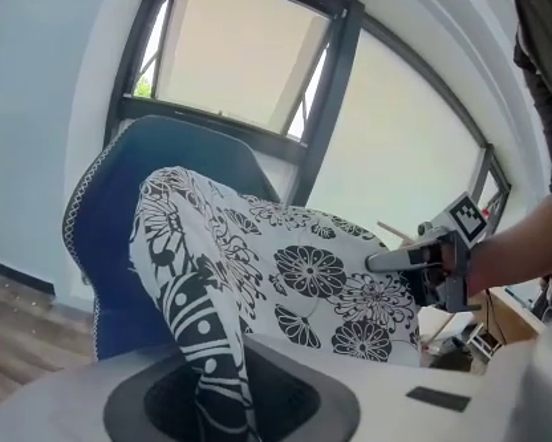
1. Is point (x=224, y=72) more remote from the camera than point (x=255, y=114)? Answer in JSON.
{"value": false}
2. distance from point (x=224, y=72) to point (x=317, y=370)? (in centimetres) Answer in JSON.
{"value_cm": 113.9}
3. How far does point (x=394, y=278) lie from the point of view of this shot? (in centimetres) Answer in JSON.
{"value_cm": 28.7}
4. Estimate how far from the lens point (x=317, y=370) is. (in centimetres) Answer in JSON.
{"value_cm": 6.8}
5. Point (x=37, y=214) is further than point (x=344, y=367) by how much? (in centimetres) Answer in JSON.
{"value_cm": 41.5}
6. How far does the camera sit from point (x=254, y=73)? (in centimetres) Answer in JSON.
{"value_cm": 88.9}
